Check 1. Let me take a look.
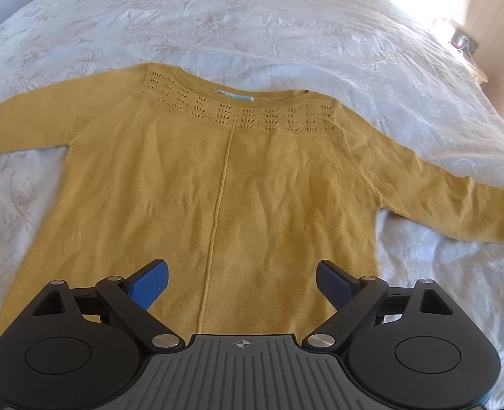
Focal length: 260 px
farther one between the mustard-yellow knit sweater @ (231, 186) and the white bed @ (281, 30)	The white bed
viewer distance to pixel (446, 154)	39.5 centimetres
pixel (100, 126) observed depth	30.0 centimetres
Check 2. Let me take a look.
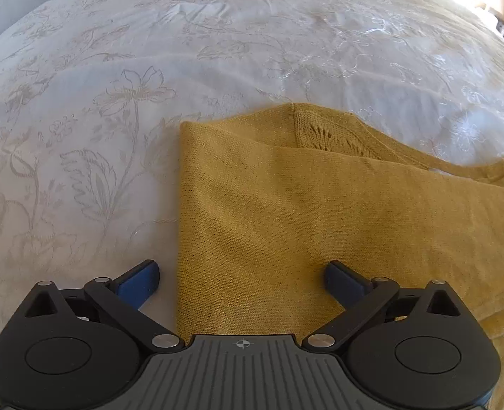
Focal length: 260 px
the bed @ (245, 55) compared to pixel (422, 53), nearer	The bed @ (245, 55)
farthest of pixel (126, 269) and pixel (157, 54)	Pixel (157, 54)
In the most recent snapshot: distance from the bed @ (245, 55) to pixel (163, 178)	15.8 centimetres
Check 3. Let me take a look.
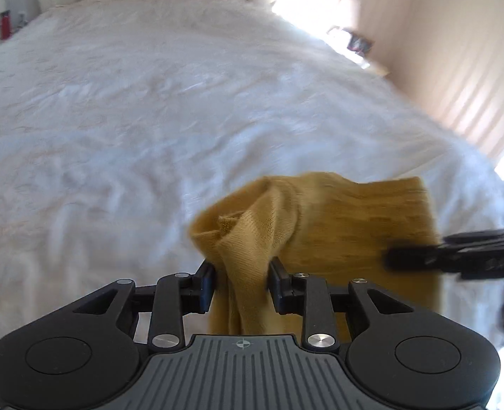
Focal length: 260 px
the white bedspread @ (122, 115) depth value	40.4 centimetres
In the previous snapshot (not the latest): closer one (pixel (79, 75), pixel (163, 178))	Pixel (163, 178)
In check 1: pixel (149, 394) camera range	4.1 centimetres
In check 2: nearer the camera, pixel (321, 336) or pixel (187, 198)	Pixel (321, 336)
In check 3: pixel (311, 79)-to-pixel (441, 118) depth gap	66.9 centimetres
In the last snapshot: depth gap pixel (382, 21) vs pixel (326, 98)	90.6 centimetres
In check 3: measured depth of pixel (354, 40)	157.8 centimetres
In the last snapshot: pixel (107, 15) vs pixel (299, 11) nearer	Pixel (107, 15)
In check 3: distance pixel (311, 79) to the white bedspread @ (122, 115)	59.5 centimetres
